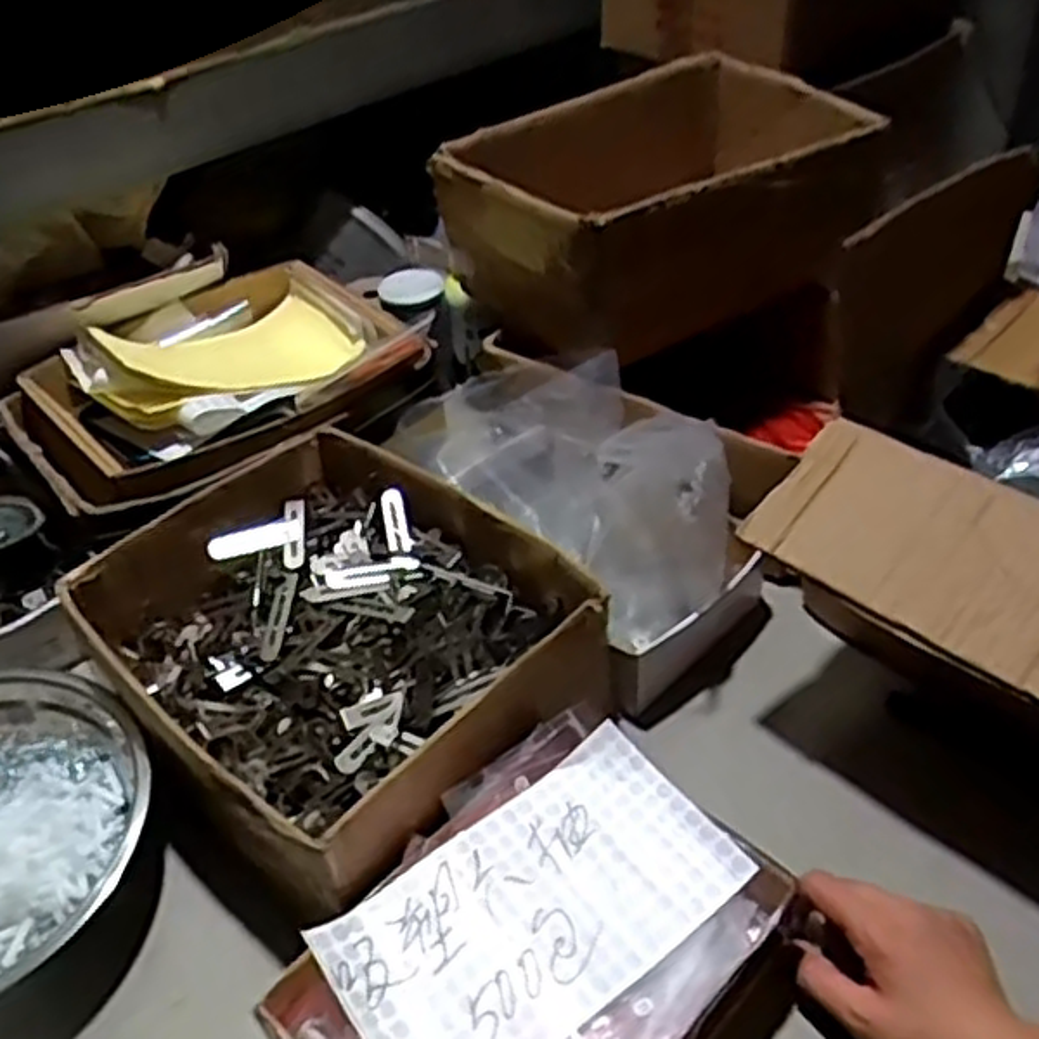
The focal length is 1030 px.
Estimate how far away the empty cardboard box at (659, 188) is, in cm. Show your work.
Endpoints: (461, 272), (890, 122)
Physical size ~ 40.7 cm
Size in the image = sqrt((890 - 461)**2 + (272 - 122)**2) = 454 px
Depth = focal length * physical size / size in the image = 1030 * 40.7 / 454 = 92.3 cm
